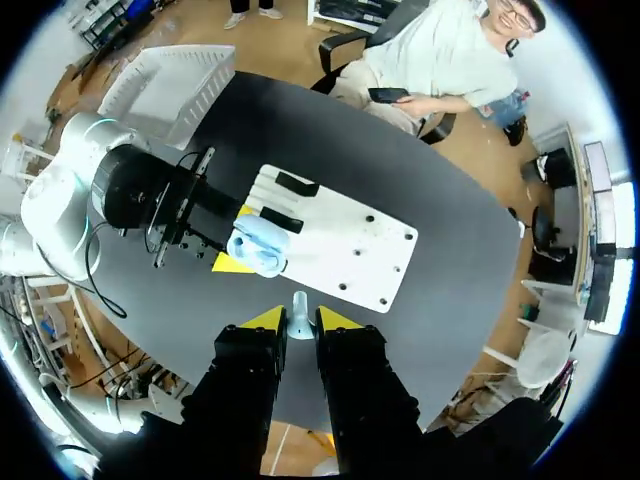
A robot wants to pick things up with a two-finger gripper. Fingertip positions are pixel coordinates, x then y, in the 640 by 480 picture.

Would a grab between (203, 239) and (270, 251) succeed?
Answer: No

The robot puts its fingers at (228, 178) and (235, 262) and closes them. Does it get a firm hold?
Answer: No

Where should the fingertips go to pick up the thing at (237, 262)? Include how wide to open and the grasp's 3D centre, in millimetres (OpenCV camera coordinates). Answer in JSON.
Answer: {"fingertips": [[233, 282], [235, 209]], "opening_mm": 66, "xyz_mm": [-68, 12, 184]}

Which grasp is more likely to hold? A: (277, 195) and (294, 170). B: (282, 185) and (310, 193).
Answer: A

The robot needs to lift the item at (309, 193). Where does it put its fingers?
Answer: [[291, 199], [301, 176]]

